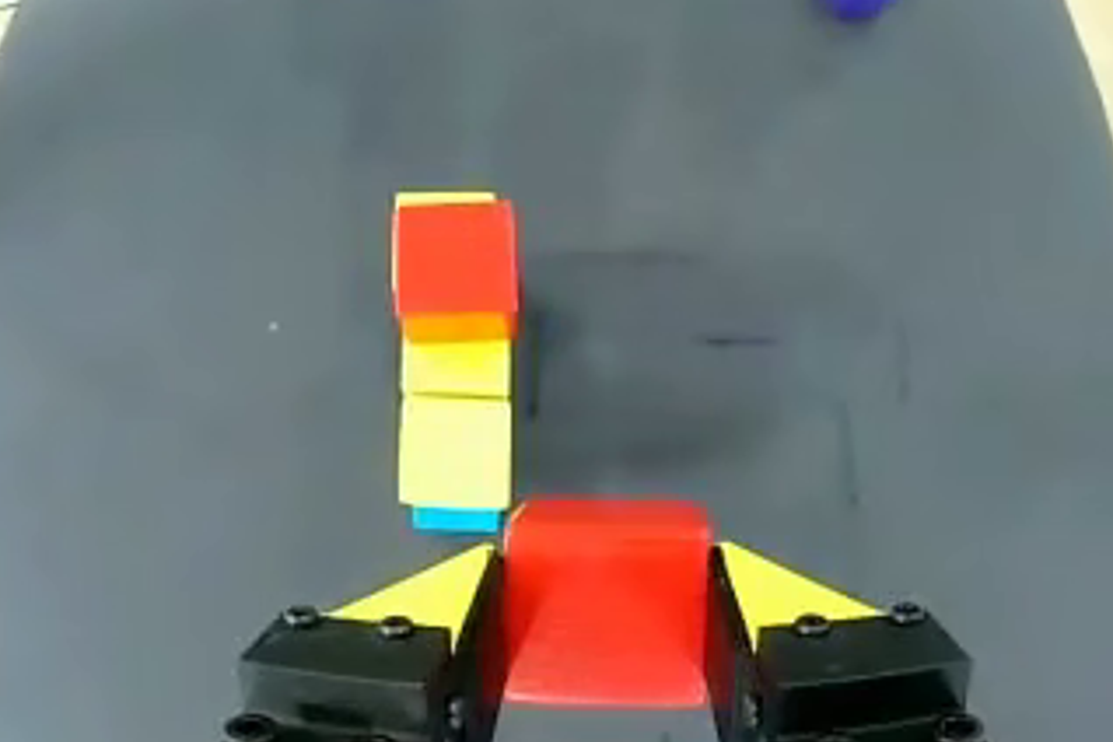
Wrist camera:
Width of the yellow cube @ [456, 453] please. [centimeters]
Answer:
3.0 cm.
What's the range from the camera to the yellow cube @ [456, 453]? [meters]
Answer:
0.192 m.
